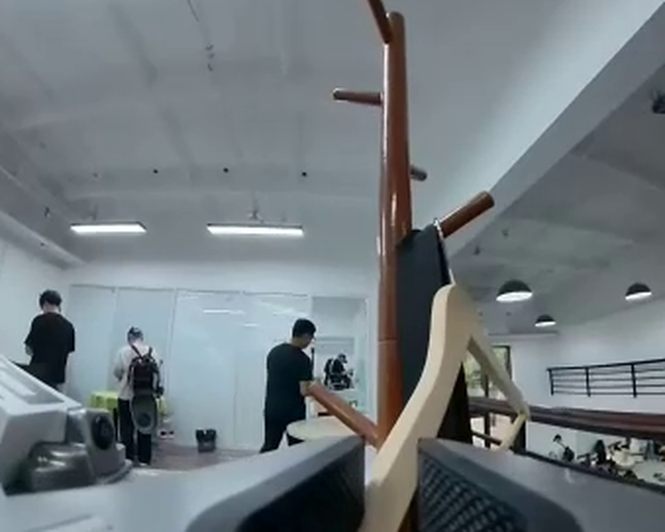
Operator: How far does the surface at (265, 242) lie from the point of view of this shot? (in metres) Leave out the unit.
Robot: 4.97
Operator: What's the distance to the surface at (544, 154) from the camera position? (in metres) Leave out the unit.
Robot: 1.12
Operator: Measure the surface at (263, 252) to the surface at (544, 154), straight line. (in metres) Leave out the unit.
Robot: 4.34
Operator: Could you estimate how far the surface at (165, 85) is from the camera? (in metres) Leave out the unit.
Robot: 2.69
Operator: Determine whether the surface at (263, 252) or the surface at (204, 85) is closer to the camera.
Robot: surface at (204, 85)
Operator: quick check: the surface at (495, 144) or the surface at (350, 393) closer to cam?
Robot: surface at (495, 144)
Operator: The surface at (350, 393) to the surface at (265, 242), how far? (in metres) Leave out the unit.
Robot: 2.90
